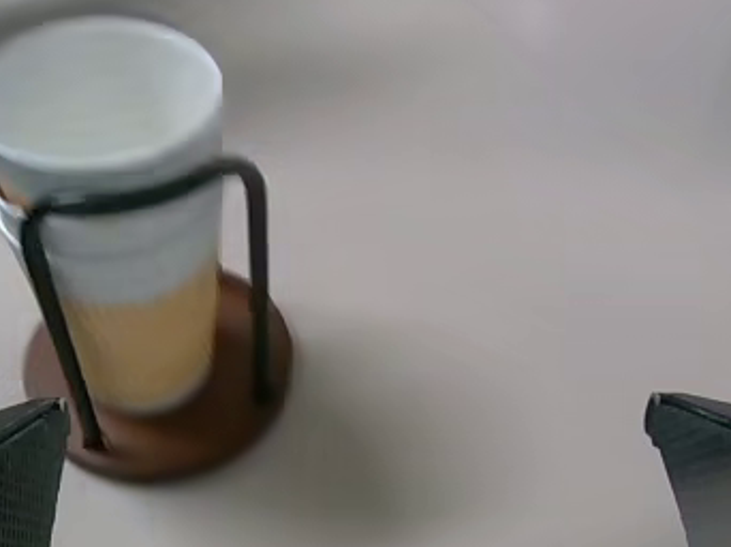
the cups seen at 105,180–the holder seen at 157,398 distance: 103 millimetres.
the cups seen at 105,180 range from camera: 214 millimetres.
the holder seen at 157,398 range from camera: 292 millimetres.
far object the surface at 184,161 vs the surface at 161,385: The surface at 161,385.
